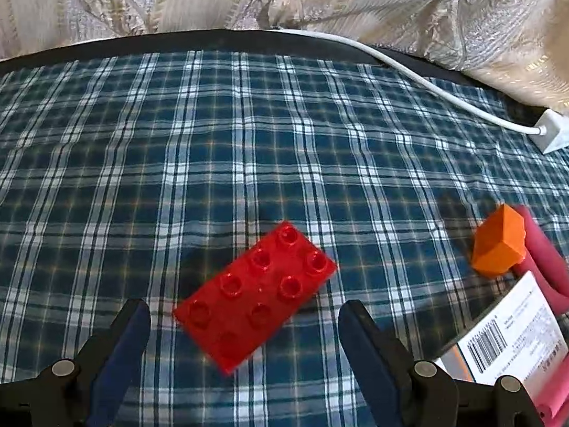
Q: I'd like the distance from the camera to the red toy brick at pixel (236, 310). Measure in cm.
A: 11.6 cm.
Q: Width across the red toy brick at pixel (236, 310), please. Measure in cm.
A: 3.1 cm.
Q: What's the depth to the orange block at pixel (498, 238)? Measure in cm.
A: 13.3 cm.
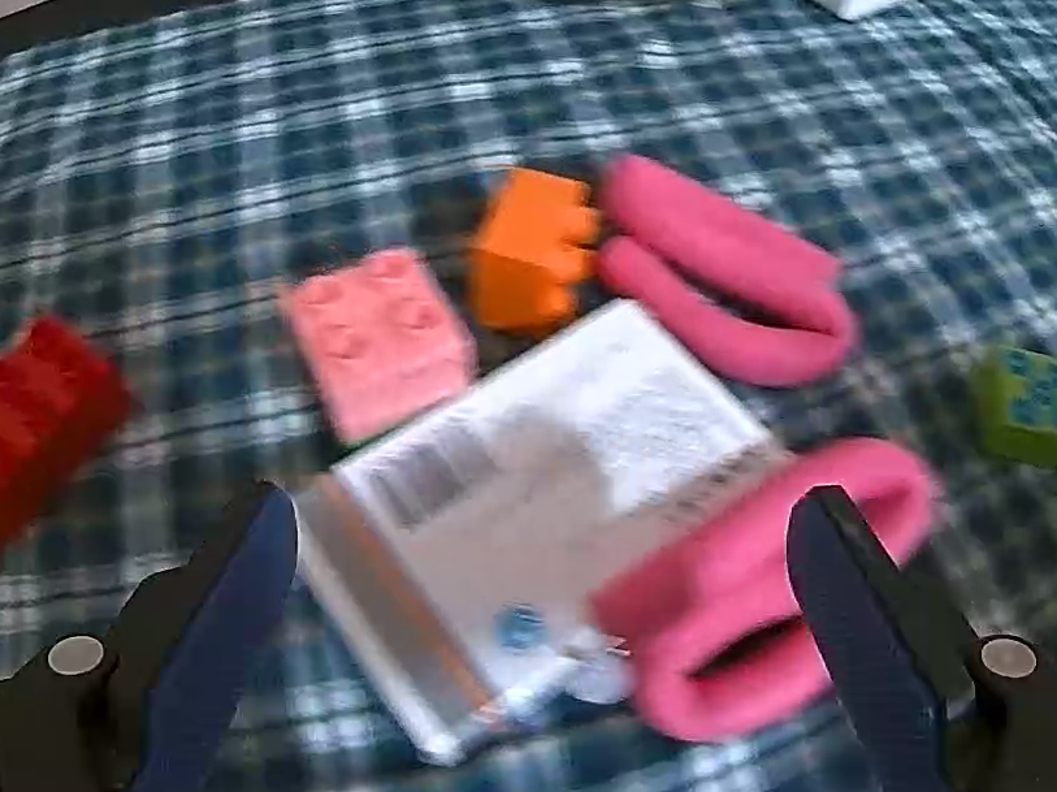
Q: I'd like the distance from the camera to the orange brick at pixel (531, 256). Measure in cm.
A: 19.4 cm.
Q: Width across the orange brick at pixel (531, 256), please. Measure in cm.
A: 3.0 cm.
